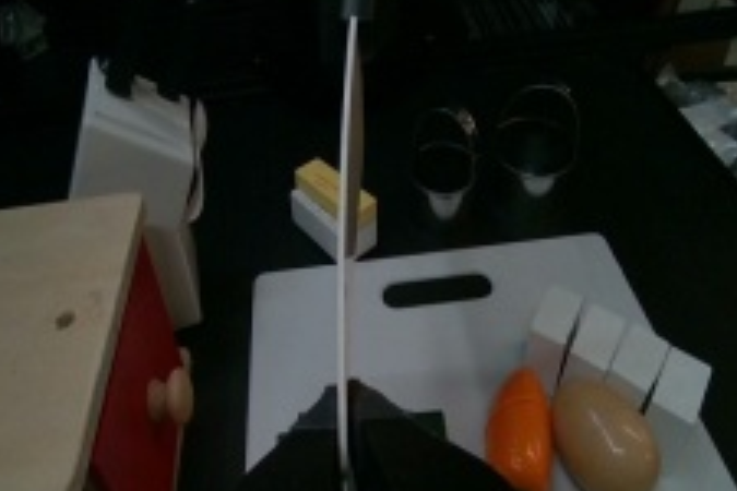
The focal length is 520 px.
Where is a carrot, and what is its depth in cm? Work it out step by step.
Location: (519, 433)
Opposite edges: (486, 435), (551, 435)
Size in pixels = 551 - 486 = 65 px
Real size ≈ 3.1 cm
Distance = focal length × real size / size in pixels = 520 × 3.1 / 65 = 24.8 cm
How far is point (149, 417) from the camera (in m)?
0.259
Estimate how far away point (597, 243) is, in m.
0.370
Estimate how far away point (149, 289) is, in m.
0.276
